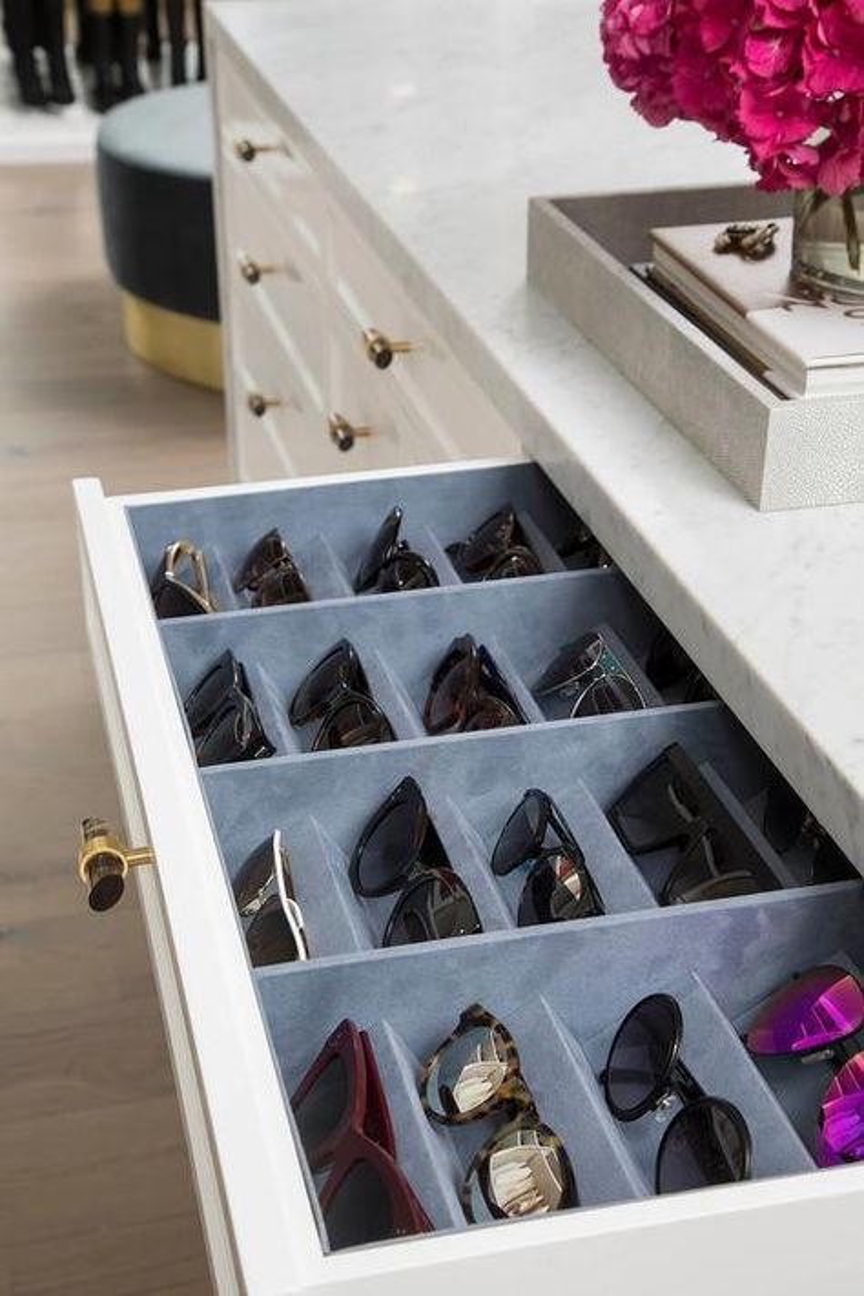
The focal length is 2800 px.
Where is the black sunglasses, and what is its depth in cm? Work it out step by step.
Pixel: (666, 1081)
Endpoints: (627, 1014), (719, 1182)
Apparent span = √((719 − 627)² + (1182 − 1014)²) = 192 px
Physical span ≈ 12.2 cm
Depth = focal length × physical span ÷ apparent span = 2800 × 12.2 ÷ 192 = 177.9 cm
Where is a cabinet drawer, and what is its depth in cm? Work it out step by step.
Pixel: (418, 363)
Endpoints: (332, 212), (487, 452)
Apparent span = √((487 − 332)² + (452 − 212)²) = 286 px
Physical span ≈ 28.9 cm
Depth = focal length × physical span ÷ apparent span = 2800 × 28.9 ÷ 286 = 282.9 cm
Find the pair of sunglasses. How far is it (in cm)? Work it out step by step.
Pixel: (354, 1145)
Endpoints: (330, 1036), (378, 1240)
Apparent span = √((378 − 330)² + (1240 − 1036)²) = 210 px
Physical span ≈ 13.0 cm
Depth = focal length × physical span ÷ apparent span = 2800 × 13.0 ÷ 210 = 173.3 cm
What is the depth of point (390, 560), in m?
2.281
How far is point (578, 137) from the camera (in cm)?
304.7
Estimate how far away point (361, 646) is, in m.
2.184
